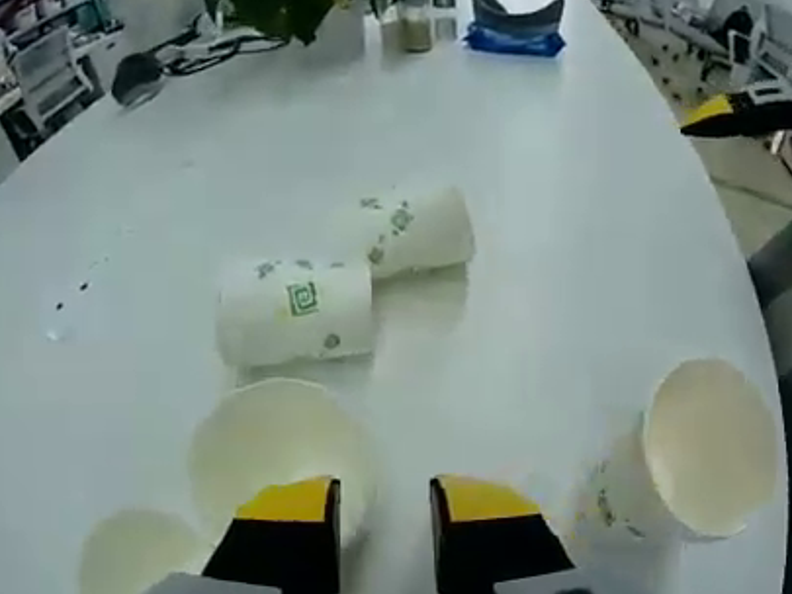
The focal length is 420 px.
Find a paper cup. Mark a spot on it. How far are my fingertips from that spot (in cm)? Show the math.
Where the fingertips would meet: at (372, 446), depth ≈ 12.4 cm
Paper cup: at (286, 309), depth ≈ 21.7 cm
Ahead = object depth - fingertip depth = 21.7 - 12.4 = 9.3 cm
Right of the fingertips ≈ -4.8 cm
Down from the fingertips ≈ -3.8 cm
Total distance = √(ahead² + right² + down²) = √(9.3² + (-4.8)² + (-3.8)²) = 11.1 cm
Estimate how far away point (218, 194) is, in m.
0.407
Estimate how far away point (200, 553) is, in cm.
11.4
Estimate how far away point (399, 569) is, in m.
0.176
